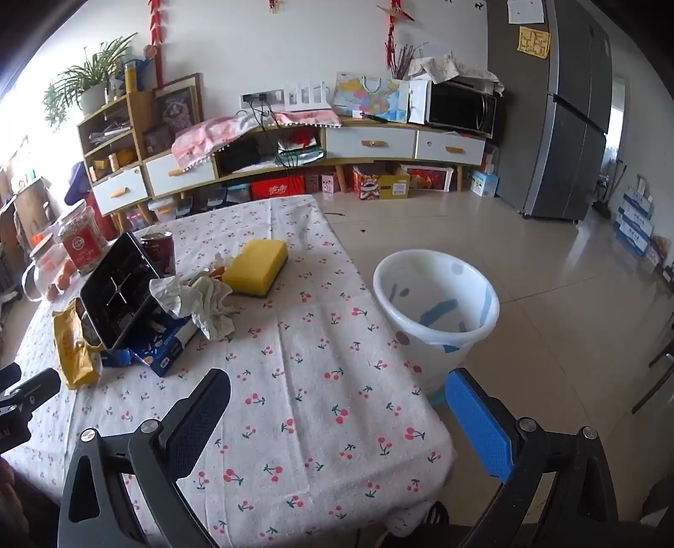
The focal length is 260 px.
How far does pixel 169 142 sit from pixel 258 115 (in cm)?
53.7

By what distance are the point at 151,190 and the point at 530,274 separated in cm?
183.4

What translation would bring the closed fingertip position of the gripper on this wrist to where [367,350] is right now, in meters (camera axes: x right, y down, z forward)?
(0.028, 0.019, 0.134)

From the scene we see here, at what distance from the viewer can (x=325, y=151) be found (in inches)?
44.23

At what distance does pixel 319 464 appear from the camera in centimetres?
17.3

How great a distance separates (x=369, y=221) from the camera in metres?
1.106

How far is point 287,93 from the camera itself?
104.4 centimetres

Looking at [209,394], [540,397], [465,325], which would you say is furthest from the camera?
[540,397]

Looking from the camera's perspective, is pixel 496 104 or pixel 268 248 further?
pixel 496 104

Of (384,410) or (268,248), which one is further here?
(268,248)

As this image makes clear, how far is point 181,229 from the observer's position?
0.458m

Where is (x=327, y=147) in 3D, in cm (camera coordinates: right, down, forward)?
(-5.3, -72.6, 111.1)

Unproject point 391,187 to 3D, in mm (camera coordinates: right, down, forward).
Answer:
(271, -566, 1246)

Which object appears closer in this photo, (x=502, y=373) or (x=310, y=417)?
(x=310, y=417)

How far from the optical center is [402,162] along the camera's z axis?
1304 millimetres

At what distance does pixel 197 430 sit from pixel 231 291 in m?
0.239

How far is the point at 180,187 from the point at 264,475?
1349 mm

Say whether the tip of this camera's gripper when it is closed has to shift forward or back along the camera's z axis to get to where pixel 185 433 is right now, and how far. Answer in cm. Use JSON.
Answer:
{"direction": "back", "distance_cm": 6.4}

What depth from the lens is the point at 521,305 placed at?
0.736 m

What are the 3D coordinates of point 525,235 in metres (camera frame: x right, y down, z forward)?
(0.995, -0.328, 1.096)

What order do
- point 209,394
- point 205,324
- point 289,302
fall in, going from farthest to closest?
point 289,302, point 205,324, point 209,394

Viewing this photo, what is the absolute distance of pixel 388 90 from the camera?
109.5 cm

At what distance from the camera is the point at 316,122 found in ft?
3.298

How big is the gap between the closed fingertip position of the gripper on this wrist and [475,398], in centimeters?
7.0

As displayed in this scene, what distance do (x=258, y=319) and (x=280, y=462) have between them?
163mm

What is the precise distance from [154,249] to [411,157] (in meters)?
1.334

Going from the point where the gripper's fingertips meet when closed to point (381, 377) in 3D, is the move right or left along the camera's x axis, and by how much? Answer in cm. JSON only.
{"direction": "right", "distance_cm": 4.0}
